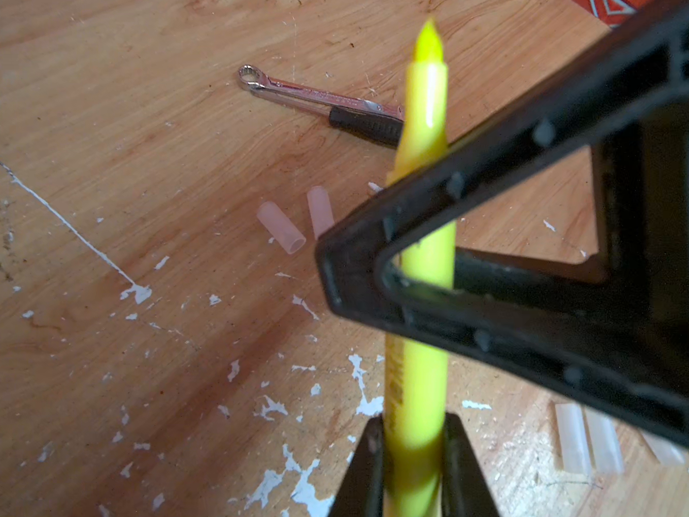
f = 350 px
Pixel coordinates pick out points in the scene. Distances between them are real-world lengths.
Operator: Please compute the straight-line distance between point (143, 393) and point (11, 145). Tell me briefly.
Robot: Straight line: 19.9 cm.
Operator: Between point (496, 427) and point (11, 145), which is at greater depth? Tell me briefly.
Robot: point (11, 145)
Operator: distance camera point (197, 123)
Tell me briefly.
Robot: Approximately 29.8 cm.
